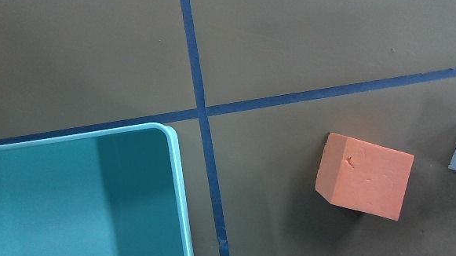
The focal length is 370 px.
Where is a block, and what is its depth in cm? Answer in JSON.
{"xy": [362, 177], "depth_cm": 32.0}
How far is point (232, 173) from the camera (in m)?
0.373
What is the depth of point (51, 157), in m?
0.362
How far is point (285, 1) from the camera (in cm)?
37.9
